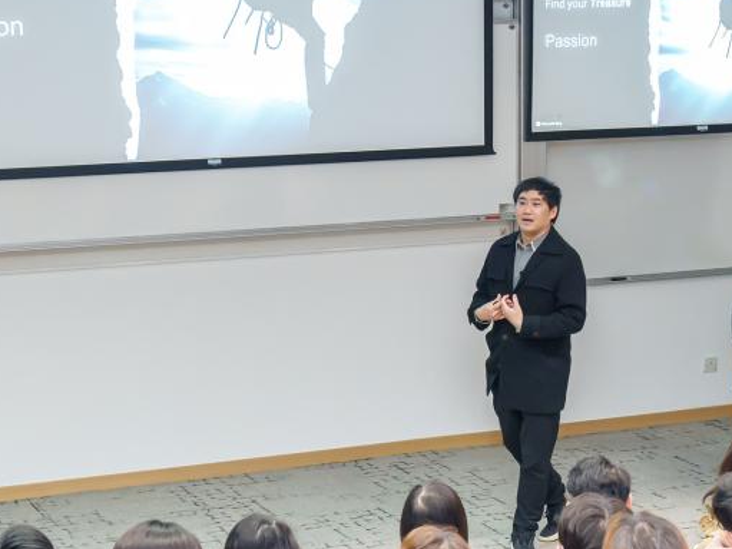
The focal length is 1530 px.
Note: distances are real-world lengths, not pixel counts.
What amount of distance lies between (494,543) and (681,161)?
9.40 feet

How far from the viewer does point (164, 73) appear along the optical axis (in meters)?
7.28

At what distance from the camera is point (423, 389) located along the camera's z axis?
802 centimetres

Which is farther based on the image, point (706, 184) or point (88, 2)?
point (706, 184)

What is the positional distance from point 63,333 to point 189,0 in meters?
1.68

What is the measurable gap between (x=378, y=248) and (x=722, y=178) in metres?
2.08

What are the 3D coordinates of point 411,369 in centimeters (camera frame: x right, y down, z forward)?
(24, 49, 799)

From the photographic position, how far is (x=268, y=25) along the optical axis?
7.46 meters

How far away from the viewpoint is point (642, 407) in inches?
333

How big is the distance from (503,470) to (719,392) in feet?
5.45

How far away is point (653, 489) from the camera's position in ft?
23.7

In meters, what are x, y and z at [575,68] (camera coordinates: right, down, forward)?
(1.09, -1.08, 7.96)

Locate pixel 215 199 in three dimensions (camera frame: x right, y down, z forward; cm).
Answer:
(-73, -36, 747)

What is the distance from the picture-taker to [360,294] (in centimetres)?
784

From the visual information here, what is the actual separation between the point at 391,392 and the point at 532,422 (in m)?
1.82

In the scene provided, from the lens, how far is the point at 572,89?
7.96 metres

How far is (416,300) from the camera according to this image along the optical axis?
7.96 m

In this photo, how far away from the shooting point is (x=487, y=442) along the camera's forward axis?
818 centimetres

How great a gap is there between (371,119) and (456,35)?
2.04 feet
